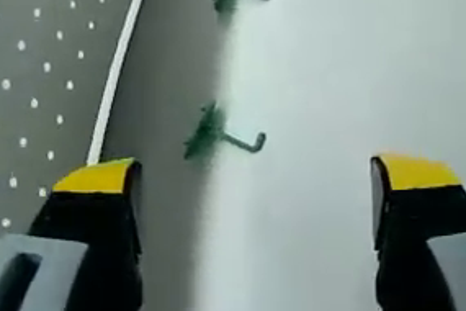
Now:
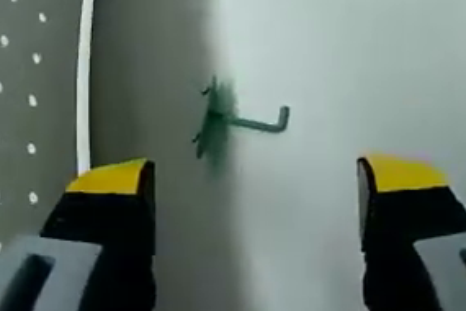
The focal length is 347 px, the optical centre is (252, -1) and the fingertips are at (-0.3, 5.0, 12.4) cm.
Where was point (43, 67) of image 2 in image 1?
[74, 94]
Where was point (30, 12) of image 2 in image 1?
[70, 47]
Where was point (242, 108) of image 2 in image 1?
[229, 127]
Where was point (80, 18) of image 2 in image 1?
[114, 55]
